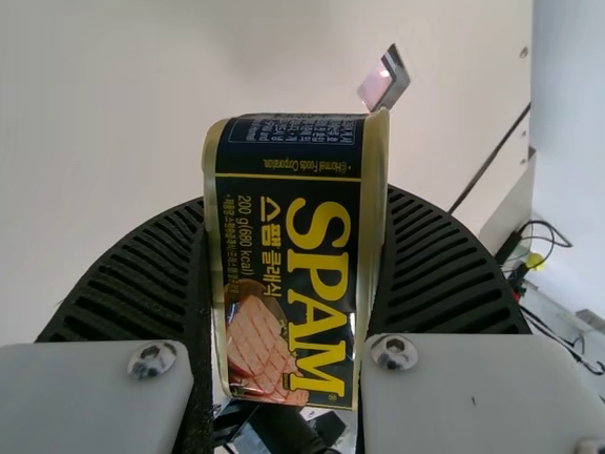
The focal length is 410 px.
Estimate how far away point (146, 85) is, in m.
0.21
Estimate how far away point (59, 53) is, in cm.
17.8
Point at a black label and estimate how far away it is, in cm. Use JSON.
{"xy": [272, 189], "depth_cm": 10.4}
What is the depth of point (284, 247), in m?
0.11
